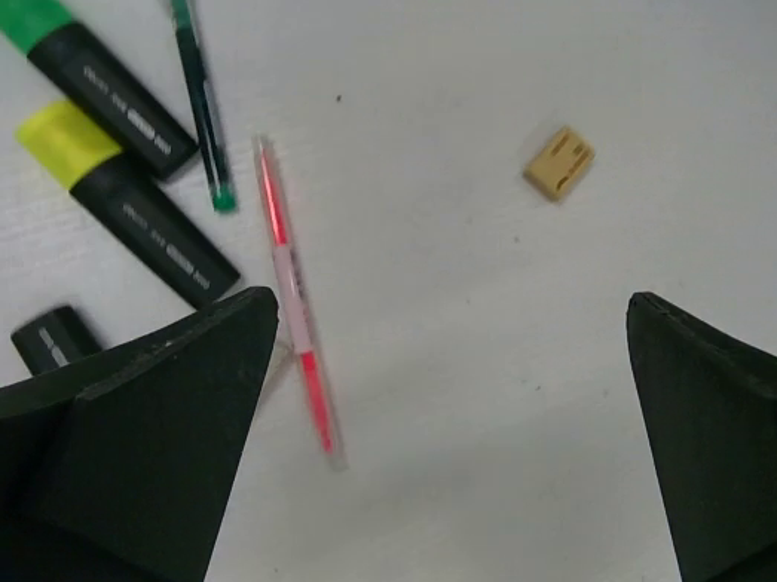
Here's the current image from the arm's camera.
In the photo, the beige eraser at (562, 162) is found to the right of the gripper.
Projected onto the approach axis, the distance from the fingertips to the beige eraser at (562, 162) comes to 128 mm.
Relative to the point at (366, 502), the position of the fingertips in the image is higher.
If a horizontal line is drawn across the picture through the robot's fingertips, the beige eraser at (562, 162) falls above it.
